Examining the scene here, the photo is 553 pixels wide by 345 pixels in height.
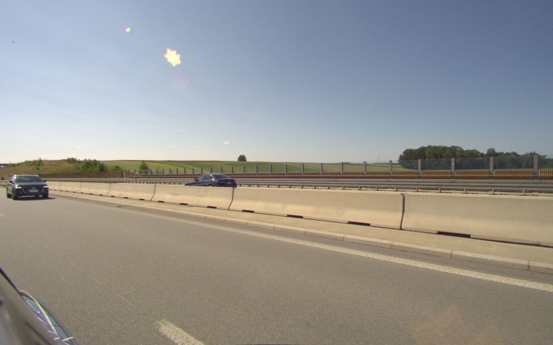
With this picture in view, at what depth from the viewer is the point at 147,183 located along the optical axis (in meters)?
46.5

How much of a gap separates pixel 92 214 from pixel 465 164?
68.7 ft

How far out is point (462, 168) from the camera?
1836cm

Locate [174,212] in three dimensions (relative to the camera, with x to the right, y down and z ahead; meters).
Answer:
(-3.95, 1.63, 11.66)

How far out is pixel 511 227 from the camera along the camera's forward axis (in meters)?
5.36

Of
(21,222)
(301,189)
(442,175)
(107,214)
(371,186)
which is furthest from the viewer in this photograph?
(301,189)

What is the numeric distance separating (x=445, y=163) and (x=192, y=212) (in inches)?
655

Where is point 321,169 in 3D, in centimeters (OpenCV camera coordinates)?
(434, -19, 2513)

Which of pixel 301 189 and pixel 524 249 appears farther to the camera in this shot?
pixel 301 189

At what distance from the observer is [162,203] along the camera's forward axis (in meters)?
13.7

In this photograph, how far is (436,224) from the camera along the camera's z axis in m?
6.13

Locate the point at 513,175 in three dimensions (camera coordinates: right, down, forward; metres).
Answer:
(13.90, 0.21, 16.54)

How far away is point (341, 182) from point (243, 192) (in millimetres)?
15184

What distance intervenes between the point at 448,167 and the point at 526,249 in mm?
15543

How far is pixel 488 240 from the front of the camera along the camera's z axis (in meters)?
5.45

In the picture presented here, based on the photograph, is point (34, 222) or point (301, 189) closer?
point (34, 222)

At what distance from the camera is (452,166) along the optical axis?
18629 millimetres

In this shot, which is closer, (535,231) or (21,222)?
(535,231)

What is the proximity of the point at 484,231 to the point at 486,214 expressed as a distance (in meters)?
0.33

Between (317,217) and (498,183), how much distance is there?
15.2m

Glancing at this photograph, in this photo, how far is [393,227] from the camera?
661 cm

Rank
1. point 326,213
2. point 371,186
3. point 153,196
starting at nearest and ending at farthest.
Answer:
point 326,213
point 153,196
point 371,186

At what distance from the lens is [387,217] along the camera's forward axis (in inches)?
269
